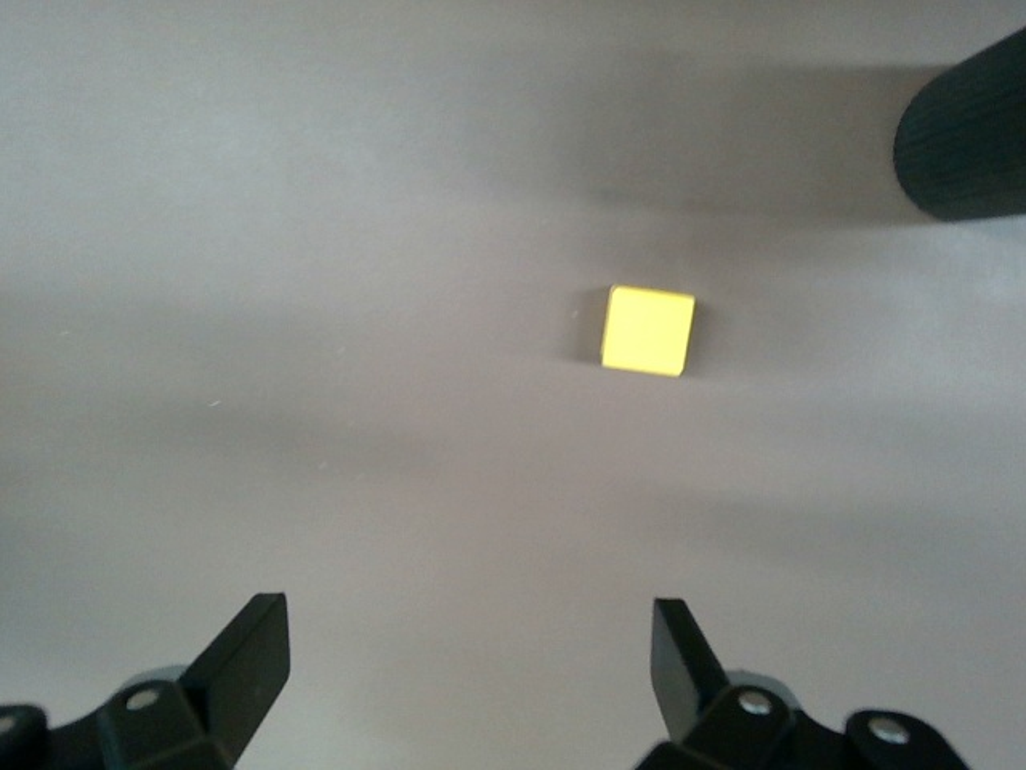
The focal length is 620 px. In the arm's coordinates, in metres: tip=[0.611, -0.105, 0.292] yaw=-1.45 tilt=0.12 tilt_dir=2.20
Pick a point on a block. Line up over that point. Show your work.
Block: at (648, 331)
Spot straight below the gripper: (541, 398)
Offset right in the image ≈ 0.070 m
Offset up in the image ≈ 0.053 m
Image right, in the arm's axes = (cos(yaw), sin(yaw)) = (cos(-1.45), sin(-1.45)) = (0.121, -0.993)
Image up, in the arm's axes = (-sin(yaw), cos(yaw)) = (0.993, 0.121)
Move = offset right × image right + offset up × image up = 0.070 × (0.121, -0.993) + 0.053 × (0.993, 0.121) = (0.061, -0.063) m
New position = tip + move = (0.611, -0.105) + (0.061, -0.063) = (0.672, -0.168) m
Length of the move = √(0.061² + (-0.063)²) = 0.088 m
Lined up to begin with (within 0.02 m)? 0.088 ≥ 0.02, so no
